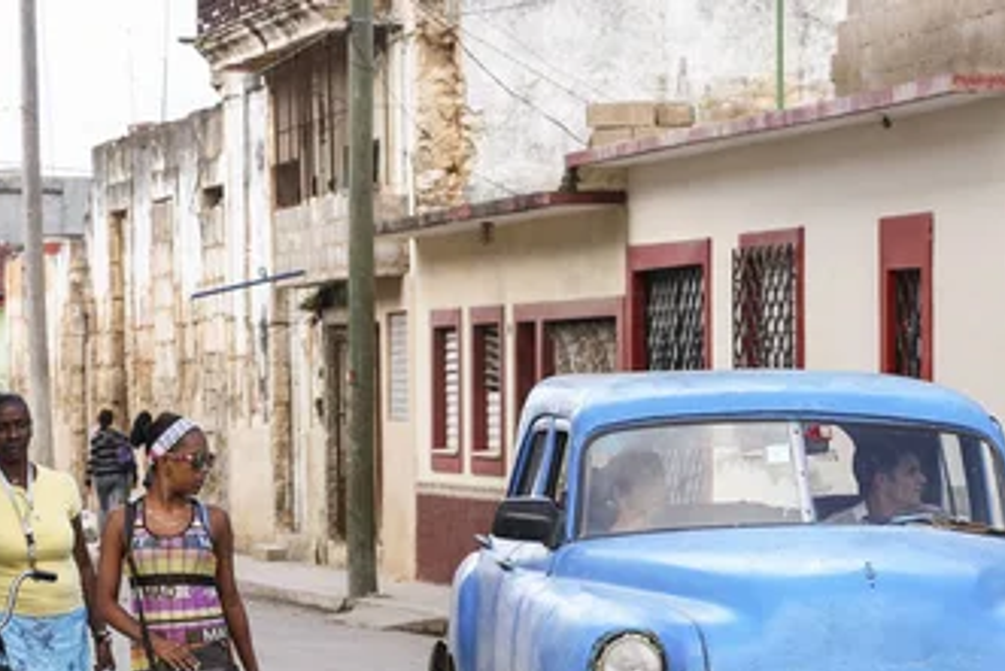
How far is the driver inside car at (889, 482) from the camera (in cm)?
1231.2
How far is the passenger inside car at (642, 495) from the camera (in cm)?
1237.5
